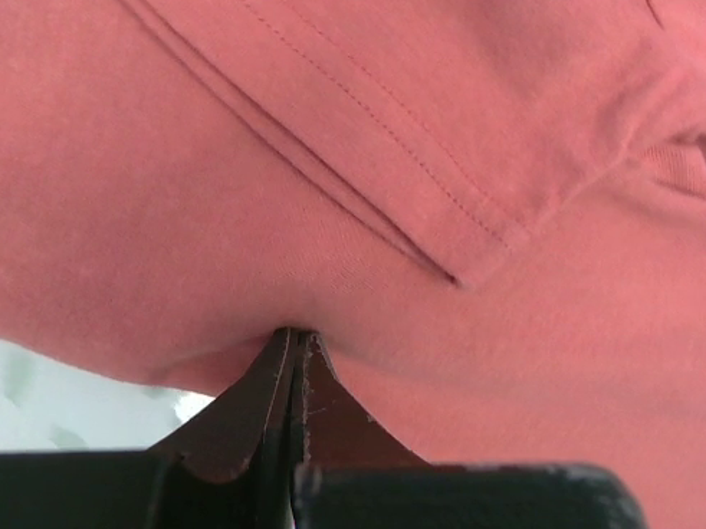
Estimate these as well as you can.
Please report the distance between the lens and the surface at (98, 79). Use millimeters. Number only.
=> 124
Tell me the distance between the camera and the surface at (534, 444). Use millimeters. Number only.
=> 177
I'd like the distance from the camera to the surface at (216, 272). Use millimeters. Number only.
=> 138
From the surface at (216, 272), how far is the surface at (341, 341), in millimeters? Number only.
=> 38
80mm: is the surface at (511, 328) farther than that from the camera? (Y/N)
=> Y
